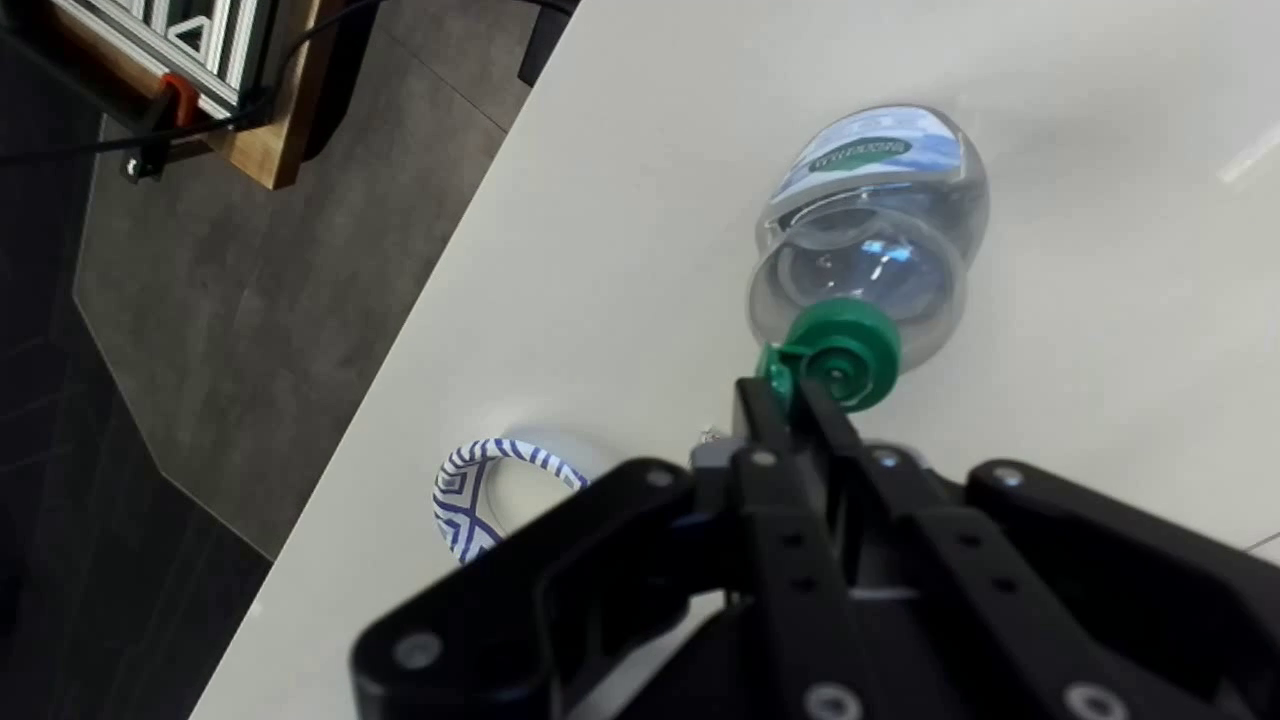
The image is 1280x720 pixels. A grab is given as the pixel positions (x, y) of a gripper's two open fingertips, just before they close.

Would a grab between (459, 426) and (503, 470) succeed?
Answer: Yes

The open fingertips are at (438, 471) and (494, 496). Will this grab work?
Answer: Yes

